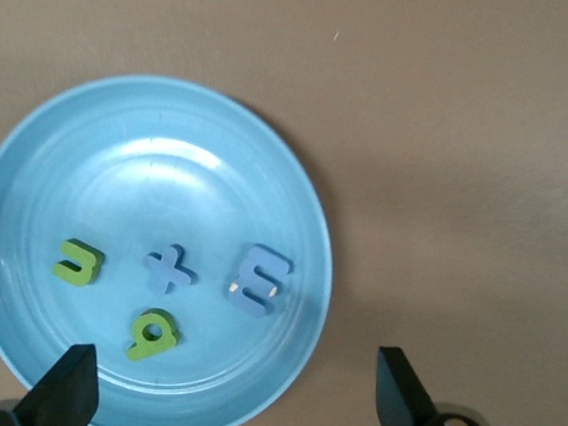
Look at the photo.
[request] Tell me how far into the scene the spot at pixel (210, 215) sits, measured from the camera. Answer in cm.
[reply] I'd estimate 26.5 centimeters.
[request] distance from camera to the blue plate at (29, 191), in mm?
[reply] It's about 261 millimeters away.
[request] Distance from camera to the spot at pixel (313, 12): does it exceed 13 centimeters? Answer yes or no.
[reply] yes
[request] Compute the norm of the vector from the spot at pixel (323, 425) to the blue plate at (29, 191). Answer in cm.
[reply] Best guess: 21.7 centimeters.
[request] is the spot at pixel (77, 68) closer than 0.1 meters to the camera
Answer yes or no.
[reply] no
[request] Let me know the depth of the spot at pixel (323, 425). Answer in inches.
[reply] Close to 11.1 inches.
